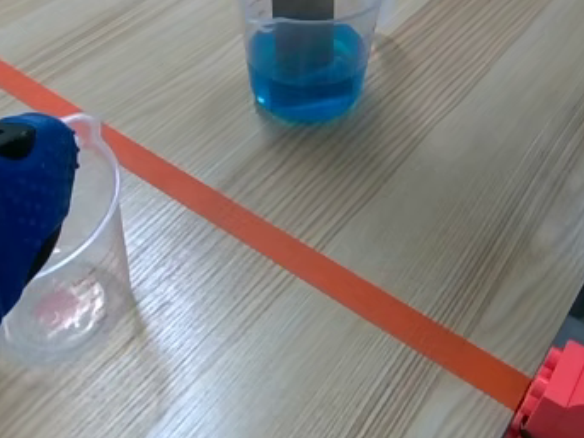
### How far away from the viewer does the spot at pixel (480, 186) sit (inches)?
16.0 in.

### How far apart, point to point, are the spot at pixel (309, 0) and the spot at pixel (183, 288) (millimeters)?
They're about 188 mm apart.

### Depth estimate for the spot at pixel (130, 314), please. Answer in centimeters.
Somewhere near 34.3 cm.

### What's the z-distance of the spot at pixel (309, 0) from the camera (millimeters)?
Looks like 400 mm.

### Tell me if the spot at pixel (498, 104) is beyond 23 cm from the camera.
Yes.

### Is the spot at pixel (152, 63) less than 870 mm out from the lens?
Yes.

